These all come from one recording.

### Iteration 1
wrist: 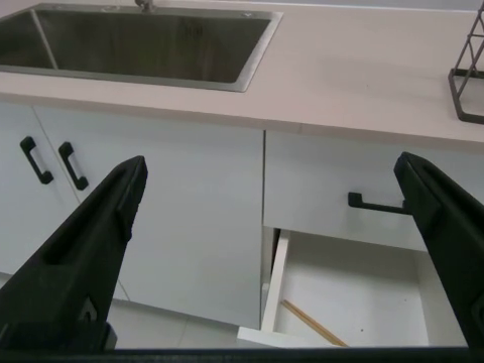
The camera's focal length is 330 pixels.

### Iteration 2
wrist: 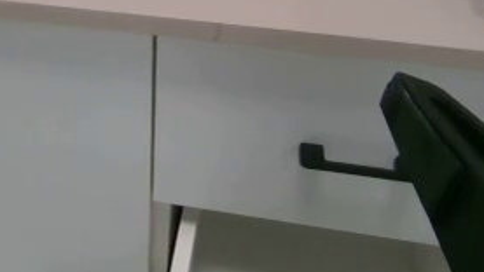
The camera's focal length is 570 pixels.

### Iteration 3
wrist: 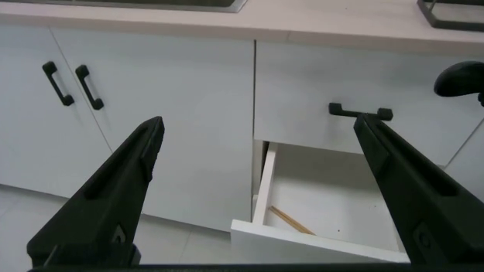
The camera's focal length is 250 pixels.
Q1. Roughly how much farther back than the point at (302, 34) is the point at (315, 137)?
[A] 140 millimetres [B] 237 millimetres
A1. A

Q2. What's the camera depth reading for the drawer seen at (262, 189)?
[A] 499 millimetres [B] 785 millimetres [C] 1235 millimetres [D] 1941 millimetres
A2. A

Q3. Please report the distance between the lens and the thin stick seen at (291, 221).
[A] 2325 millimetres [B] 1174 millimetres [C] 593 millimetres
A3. C

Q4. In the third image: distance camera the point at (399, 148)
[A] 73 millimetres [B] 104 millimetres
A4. B

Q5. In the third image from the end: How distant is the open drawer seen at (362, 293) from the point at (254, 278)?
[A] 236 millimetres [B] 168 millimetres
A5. A

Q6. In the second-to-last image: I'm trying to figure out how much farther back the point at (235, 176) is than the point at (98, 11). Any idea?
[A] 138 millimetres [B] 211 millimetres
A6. A

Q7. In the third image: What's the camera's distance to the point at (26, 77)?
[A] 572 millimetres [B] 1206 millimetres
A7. A

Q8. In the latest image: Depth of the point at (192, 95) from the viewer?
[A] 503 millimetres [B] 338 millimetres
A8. A

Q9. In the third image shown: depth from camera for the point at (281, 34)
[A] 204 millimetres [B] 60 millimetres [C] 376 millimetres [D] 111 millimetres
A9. C

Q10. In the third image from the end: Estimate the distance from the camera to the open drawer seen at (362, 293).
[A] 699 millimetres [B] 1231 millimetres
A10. A

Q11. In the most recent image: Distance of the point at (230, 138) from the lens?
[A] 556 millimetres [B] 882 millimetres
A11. A

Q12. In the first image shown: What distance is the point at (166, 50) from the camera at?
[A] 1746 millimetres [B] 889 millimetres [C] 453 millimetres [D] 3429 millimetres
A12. B

